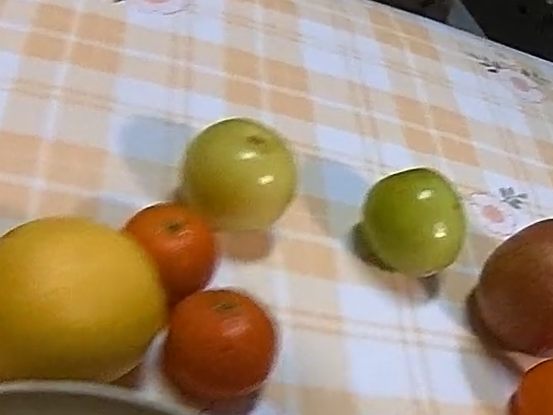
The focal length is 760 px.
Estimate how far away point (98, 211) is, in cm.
29.3
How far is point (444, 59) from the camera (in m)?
0.499
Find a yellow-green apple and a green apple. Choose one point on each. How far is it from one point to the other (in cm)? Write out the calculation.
Yellow-green apple: pixel (239, 173), depth ~ 29.1 cm
Green apple: pixel (415, 220), depth ~ 32.4 cm
Offset in the image plane ~ 7.2 cm
Depth offset = 32.4 - 29.1 = 3.3 cm
Total distance = sqrt(offset in the image plane**2 + depth offset**2) = sqrt(7.2**2 + 3.3**2) = 7.9 cm
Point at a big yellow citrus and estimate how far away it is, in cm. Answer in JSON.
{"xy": [68, 300], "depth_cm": 21.0}
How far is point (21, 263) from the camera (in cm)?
20.6
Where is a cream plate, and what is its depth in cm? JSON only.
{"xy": [131, 407], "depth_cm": 22.1}
